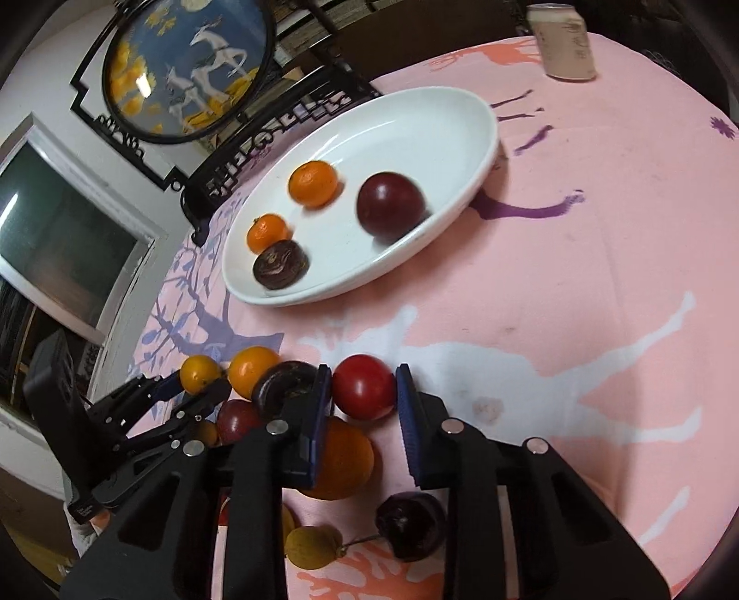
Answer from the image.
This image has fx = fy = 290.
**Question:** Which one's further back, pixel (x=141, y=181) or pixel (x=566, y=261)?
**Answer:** pixel (x=141, y=181)

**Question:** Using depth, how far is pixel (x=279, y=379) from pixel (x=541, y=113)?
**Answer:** 0.273 m

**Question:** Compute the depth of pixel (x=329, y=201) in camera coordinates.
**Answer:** 0.238 m

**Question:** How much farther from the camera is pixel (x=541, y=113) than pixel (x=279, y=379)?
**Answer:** 0.032 m

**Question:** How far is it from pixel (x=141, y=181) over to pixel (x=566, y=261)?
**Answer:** 1.516 m

